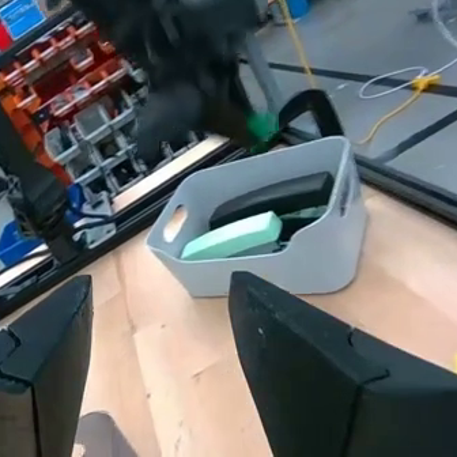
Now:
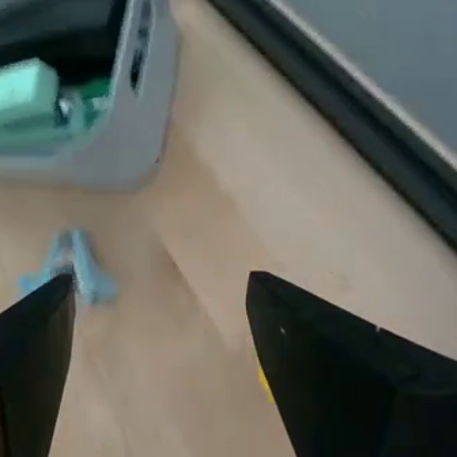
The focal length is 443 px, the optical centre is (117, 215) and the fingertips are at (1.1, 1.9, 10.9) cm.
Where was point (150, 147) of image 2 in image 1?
[348, 263]
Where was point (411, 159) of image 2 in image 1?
out of view
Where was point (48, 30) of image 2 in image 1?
[280, 195]
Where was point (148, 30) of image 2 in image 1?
[350, 192]
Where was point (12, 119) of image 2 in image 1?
[245, 247]
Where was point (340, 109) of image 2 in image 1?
out of view
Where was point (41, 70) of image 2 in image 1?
[273, 215]
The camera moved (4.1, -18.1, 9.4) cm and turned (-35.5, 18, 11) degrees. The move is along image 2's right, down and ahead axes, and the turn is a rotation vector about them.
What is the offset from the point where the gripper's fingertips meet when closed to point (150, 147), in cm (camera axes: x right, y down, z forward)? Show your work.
In image 1: (348, 263)
Lens distortion: small
Without the rotation = (348, 263) rotated by (35.5, -18, -11) degrees = (188, -60)
Shift in y = -60 - 147 = -207 px
Pixels from centre = -60 - 215 = -275 px
Depth = (focal length · move down - pixels from centre · move ahead) / shift = (443 · (-18.1) - (-275) · 9.4) / (-207) = (-8018.3 - (-2585)) / (-207) = -5433.3 / (-207) = 26.2 cm
Right of the camera = (x - centre x) · depth / focal length = (150 - 117) · 26.2 / 443 = 2.0 cm
Down from the camera = (y - centre y) · depth / focal length = (147 - 215) · 26.2 / 443 = -4.0 cm
Offset = (right, down, depth) - fingertips = (2.0, -4.0, 26.2) - (1.1, 1.9, 10.9) = (0.9, -5.9, 15.3) cm
Between the fingers? no
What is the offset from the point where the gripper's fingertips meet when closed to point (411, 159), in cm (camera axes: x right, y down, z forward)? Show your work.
In image 1: out of view, so can't triangulate
Depth ≈ 20.7 cm
Right of the camera ≈ 13.9 cm
Down from the camera ≈ -2.6 cm
Offset = (right, down, depth) - fingertips = (13.9, -2.6, 20.7) - (1.1, 1.9, 10.9) = (12.8, -4.5, 9.8) cm
Between the fingers? no
